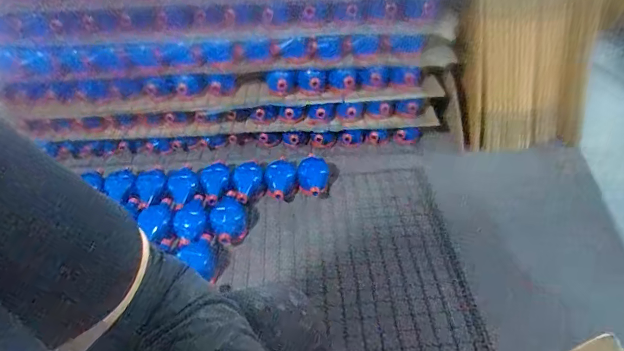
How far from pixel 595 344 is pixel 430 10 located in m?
0.805

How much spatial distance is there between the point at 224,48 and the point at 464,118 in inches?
32.98

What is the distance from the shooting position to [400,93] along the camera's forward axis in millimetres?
1239

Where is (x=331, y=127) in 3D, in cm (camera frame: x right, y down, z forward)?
(5.6, -14.0, 126.2)

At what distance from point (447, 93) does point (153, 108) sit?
2.736ft

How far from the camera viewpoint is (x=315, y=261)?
1009 mm

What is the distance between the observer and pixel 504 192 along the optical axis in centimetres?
111.3

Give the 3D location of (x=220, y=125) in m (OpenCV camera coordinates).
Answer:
(-0.268, -0.147, 1.264)

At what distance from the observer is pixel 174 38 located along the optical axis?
3.675 feet

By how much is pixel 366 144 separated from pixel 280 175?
1.017 ft

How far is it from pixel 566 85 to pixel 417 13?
0.464 m

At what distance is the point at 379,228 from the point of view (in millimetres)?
1067

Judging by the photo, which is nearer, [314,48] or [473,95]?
[314,48]

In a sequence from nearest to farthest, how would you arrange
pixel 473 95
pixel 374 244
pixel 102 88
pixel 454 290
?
pixel 454 290
pixel 374 244
pixel 102 88
pixel 473 95

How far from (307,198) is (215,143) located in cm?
34.8

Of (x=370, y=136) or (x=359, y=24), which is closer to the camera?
(x=359, y=24)

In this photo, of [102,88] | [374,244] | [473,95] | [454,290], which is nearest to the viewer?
[454,290]

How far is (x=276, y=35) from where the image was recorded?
1.097 m

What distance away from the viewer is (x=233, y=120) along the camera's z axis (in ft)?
4.137

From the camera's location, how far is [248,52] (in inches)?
44.84

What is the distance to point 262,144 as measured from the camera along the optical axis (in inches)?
51.72

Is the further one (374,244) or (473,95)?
(473,95)

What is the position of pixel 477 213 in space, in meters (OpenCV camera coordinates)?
(0.419, 0.095, 1.090)
